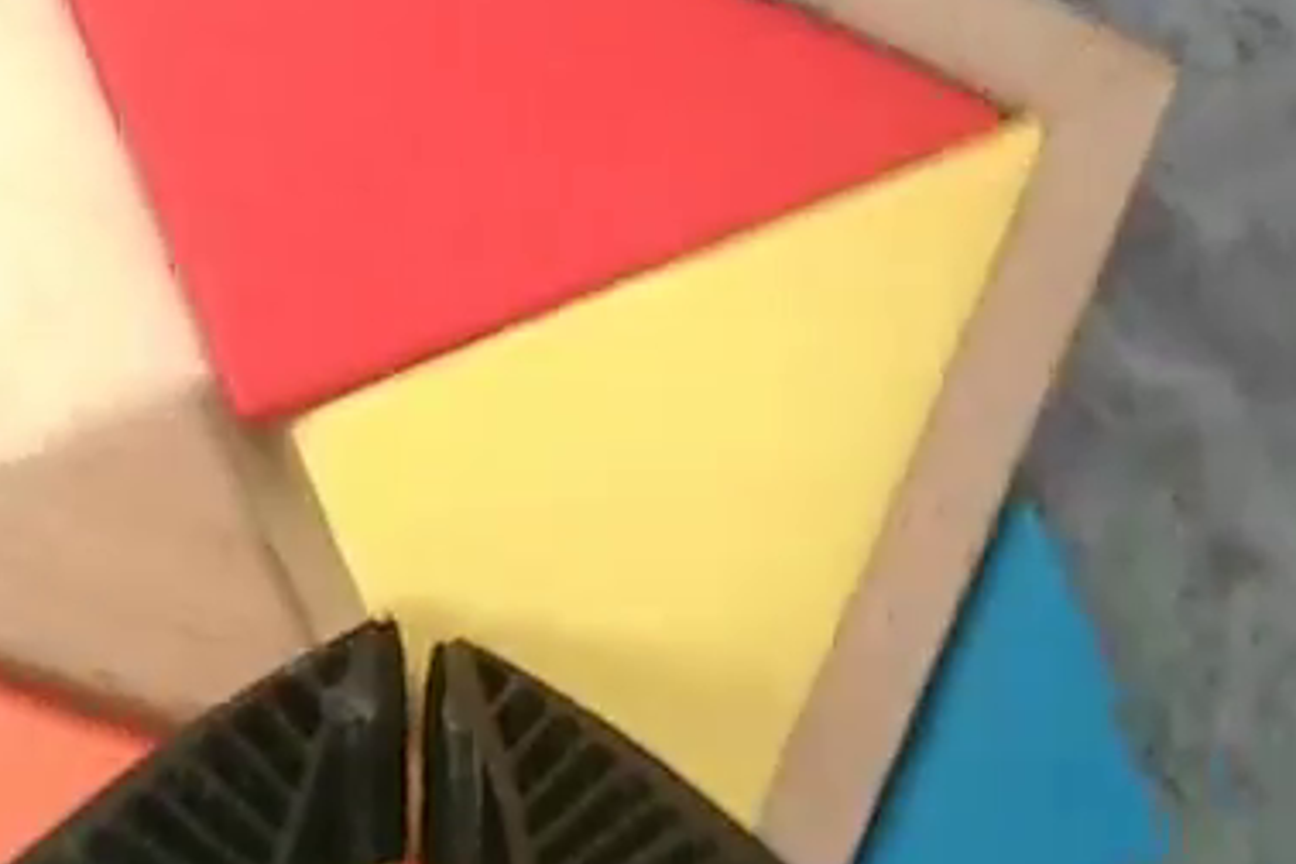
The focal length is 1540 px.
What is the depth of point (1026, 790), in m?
0.135
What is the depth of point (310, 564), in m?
0.130
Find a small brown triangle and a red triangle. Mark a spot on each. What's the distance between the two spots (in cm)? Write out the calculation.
Small brown triangle: at (104, 564), depth ≈ 12.8 cm
Red triangle: at (423, 101), depth ≈ 12.3 cm
Gap in the image plane ≈ 4.6 cm
Depth gap = 12.8 - 12.3 = 0.5 cm
Straight-line distance = sqrt(gap in the image plane^2 + depth gap^2) = sqrt(4.6^2 + 0.5^2) = 4.6 cm
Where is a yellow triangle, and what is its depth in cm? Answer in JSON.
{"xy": [629, 495], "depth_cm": 12.7}
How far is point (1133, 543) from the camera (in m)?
0.144
